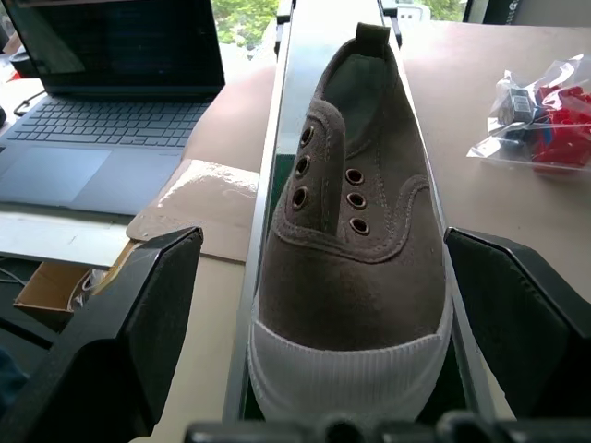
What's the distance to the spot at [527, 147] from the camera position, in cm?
27.1 centimetres

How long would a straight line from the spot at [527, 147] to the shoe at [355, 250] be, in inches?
9.2 inches

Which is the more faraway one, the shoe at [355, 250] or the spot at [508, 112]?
the spot at [508, 112]

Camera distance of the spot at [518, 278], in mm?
72 millimetres

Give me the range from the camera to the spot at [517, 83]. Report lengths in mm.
332 millimetres

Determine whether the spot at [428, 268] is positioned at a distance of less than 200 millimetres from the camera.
yep

